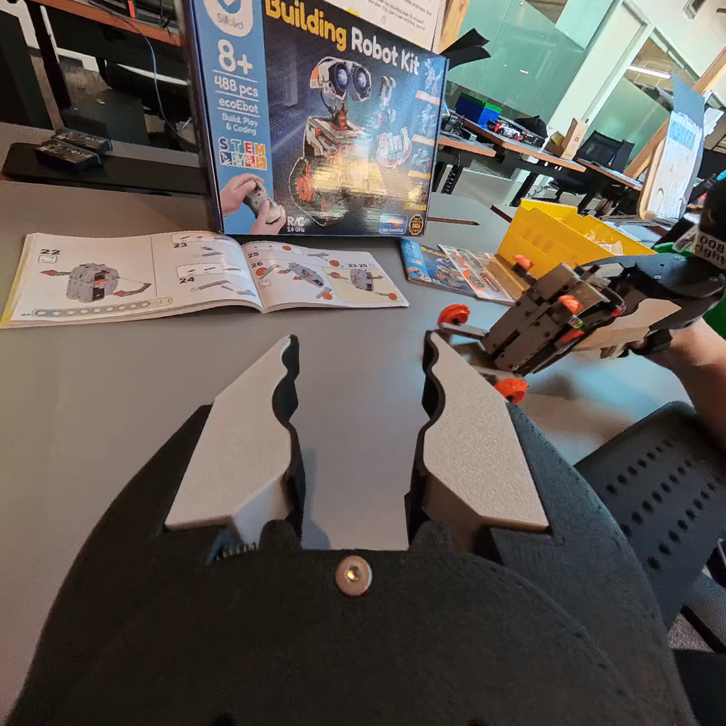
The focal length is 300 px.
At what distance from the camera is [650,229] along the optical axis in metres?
1.508

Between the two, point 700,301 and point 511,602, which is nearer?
point 511,602

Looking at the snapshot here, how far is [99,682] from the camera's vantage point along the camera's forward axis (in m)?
0.040

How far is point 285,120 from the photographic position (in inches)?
12.99

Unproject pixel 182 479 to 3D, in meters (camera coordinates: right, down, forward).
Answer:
(-0.042, 0.027, 0.070)

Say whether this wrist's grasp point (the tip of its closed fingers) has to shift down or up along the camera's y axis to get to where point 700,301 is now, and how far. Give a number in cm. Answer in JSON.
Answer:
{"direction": "up", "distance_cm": 4.3}

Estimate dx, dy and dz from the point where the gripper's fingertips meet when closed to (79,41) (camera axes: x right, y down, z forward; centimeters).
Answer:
(-95.4, -107.0, 87.3)

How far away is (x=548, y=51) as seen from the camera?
165.94 inches

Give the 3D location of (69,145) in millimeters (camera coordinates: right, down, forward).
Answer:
(-377, -281, 392)

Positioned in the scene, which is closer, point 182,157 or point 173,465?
point 173,465

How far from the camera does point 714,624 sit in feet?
1.028

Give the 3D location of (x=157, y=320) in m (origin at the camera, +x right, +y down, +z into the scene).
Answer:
(-0.176, -0.037, 0.262)

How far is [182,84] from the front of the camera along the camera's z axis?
1.563 m

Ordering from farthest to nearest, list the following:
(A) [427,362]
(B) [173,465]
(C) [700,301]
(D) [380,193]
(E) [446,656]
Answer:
(D) [380,193], (C) [700,301], (A) [427,362], (B) [173,465], (E) [446,656]

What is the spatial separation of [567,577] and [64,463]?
0.781 ft

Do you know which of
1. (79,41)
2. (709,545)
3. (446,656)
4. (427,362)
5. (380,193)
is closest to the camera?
(446,656)

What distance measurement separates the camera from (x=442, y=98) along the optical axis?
0.428 meters

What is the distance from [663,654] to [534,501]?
25 mm

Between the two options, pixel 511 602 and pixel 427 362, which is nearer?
pixel 511 602

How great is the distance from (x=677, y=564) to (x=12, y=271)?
56.2 cm

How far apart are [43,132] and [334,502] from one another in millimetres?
627

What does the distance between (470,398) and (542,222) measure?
1.913 feet

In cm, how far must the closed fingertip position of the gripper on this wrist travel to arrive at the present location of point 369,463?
11.7

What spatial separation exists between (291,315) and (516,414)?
0.867 ft

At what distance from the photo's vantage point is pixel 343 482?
21.2cm

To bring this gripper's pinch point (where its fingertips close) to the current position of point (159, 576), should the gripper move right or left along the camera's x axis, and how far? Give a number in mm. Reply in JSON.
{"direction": "left", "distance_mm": 35}

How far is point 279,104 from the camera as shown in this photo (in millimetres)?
321
